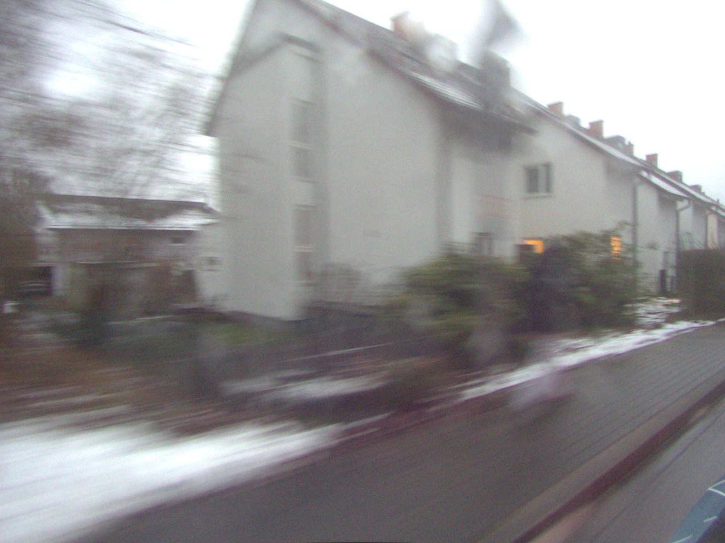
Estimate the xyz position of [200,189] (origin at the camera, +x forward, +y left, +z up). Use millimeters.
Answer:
(13639, 4921, 2407)

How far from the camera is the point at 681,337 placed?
28.8 feet

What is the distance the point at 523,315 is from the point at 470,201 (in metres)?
6.18

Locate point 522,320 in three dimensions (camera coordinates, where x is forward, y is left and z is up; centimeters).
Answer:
(453, -161, -48)

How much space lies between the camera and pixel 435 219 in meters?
9.64

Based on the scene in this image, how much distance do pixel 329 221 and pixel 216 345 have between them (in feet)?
14.1

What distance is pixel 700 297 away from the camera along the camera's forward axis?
488 inches

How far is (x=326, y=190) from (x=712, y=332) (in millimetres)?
9410

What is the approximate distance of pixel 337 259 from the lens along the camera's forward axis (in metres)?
12.2

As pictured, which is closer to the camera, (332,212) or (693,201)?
(332,212)

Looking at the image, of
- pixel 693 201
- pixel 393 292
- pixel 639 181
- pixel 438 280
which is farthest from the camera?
pixel 693 201

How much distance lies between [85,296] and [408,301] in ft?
30.4

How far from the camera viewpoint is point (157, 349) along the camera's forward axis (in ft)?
32.3

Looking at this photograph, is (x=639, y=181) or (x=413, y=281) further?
(x=639, y=181)

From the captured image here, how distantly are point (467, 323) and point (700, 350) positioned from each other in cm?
459

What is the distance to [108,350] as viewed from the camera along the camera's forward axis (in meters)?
10.6

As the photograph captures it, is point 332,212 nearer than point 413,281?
No

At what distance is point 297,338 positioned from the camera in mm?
11061

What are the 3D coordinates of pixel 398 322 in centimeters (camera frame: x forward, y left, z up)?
(608, -48, -66)

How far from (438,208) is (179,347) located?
638cm

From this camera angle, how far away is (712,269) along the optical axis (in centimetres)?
1211

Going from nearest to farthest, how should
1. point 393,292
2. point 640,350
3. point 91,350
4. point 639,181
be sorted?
point 393,292 < point 640,350 < point 91,350 < point 639,181

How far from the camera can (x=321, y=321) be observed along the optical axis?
10.1 meters
